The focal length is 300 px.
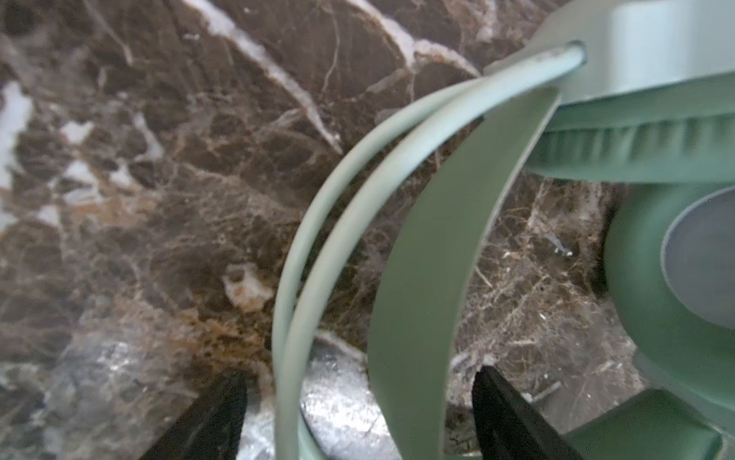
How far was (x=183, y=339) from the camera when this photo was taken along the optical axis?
95 mm

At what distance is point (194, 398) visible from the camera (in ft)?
0.32

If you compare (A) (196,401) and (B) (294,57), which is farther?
(B) (294,57)

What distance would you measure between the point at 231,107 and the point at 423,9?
0.08 meters

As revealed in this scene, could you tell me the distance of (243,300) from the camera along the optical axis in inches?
3.93

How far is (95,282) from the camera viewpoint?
85 millimetres

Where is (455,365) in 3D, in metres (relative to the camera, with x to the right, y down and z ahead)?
(0.038, 0.054, 0.133)

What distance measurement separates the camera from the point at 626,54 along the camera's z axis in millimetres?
62

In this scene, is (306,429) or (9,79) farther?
(306,429)

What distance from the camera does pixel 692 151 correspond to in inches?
2.63

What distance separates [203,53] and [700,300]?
20.2 cm

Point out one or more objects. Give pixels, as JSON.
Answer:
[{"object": "green headband", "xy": [433, 273]}]

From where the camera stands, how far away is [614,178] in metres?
0.08

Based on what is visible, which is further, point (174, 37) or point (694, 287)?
point (694, 287)

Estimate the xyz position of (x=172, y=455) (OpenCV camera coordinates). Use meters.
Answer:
(-0.040, 0.043, 0.062)

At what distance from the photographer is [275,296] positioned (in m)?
0.10

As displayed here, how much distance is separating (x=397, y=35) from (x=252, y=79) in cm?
5.7

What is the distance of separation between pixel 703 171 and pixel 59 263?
0.537 ft
